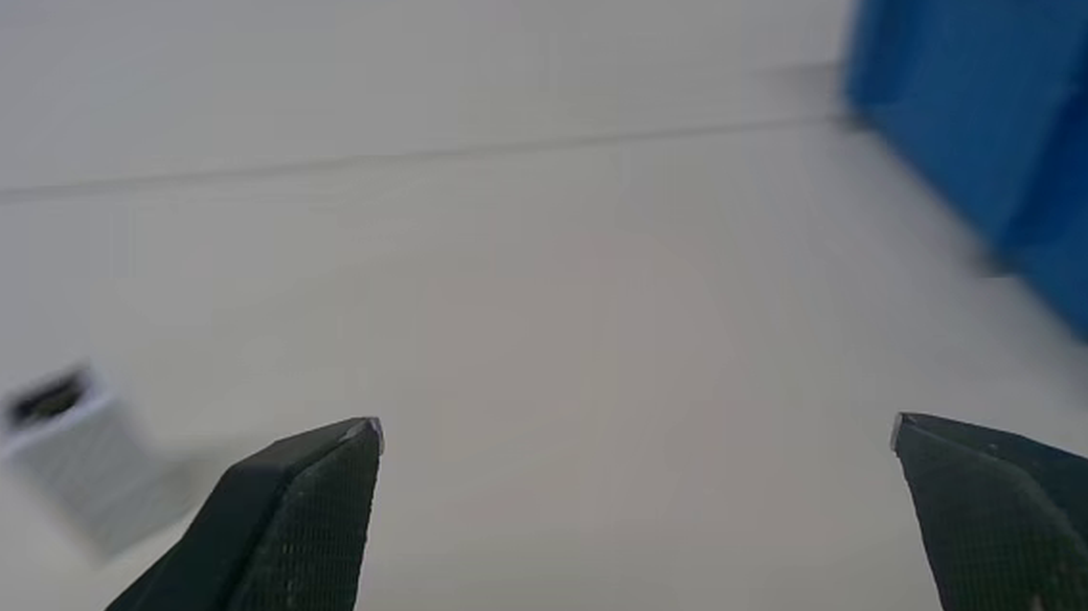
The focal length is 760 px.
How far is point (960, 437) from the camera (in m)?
0.087
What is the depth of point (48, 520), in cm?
16.7
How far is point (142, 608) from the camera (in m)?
0.061
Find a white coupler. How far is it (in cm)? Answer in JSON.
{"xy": [77, 460], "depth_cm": 14.2}
